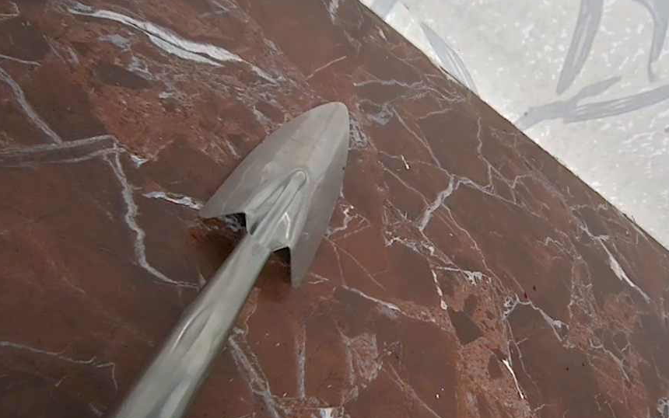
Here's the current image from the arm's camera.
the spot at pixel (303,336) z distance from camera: 281mm
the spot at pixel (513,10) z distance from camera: 509mm
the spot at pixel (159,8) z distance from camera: 346mm
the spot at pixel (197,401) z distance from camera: 236mm
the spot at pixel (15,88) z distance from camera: 267mm
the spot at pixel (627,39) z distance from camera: 504mm
